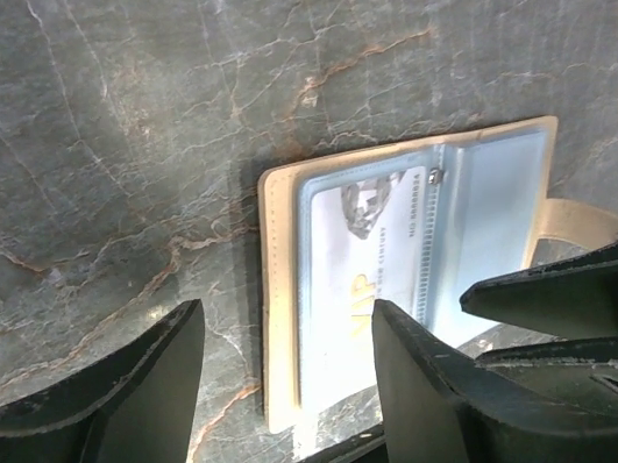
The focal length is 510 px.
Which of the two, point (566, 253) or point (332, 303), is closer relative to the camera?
point (332, 303)

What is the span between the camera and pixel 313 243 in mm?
170

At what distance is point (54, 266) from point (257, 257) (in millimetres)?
62

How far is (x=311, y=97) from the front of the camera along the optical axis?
0.524 feet

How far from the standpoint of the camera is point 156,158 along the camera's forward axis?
5.41 inches

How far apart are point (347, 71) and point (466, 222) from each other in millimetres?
88

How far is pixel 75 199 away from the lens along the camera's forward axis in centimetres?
12.8

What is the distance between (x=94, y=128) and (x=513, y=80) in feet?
0.549

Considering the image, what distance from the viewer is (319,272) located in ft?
0.574

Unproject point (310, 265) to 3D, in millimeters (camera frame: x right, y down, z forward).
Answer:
(0, 12, 172)

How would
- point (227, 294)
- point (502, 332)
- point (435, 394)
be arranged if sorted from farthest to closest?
point (502, 332), point (227, 294), point (435, 394)

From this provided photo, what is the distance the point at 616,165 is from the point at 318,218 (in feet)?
0.688

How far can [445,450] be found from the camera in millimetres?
78

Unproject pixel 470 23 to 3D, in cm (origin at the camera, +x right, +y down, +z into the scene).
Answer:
(5.9, -7.6, 18.9)

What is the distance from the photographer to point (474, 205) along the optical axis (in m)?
0.214

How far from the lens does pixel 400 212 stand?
19.0cm

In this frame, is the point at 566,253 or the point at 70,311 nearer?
the point at 70,311
